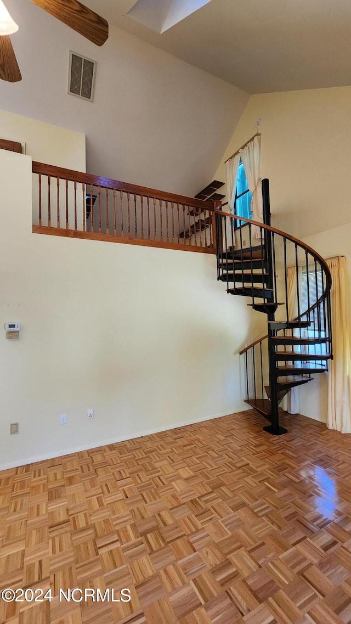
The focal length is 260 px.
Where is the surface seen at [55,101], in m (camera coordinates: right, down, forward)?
(-1.72, -3.02, 3.75)

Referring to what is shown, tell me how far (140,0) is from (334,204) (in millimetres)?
3185

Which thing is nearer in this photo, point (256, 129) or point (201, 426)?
point (201, 426)

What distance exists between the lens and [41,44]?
3260mm

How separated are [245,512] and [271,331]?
2.00 meters

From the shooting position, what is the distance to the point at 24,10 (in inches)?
118

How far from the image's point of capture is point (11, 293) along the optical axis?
271 cm

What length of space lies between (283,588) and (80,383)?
2.39 metres

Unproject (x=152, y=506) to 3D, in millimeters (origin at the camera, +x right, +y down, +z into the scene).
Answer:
(-178, 1520, 2047)

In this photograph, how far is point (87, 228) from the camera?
5.35 meters

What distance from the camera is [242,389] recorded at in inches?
162

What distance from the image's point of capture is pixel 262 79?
3.38 metres

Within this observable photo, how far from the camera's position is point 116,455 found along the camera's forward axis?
9.32 ft

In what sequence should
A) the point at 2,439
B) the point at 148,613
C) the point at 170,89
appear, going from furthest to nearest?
the point at 170,89 > the point at 2,439 > the point at 148,613

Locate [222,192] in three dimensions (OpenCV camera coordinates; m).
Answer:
(1.02, -2.58, 5.66)

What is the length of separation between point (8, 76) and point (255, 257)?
9.25ft

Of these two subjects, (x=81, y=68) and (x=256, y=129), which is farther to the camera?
(x=256, y=129)

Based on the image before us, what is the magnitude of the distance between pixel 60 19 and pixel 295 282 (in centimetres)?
358

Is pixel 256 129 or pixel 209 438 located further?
pixel 256 129

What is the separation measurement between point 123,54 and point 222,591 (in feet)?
18.0

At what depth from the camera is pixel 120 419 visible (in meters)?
3.20

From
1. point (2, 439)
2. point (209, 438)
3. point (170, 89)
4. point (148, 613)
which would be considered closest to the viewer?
point (148, 613)

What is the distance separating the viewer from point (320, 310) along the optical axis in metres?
3.39
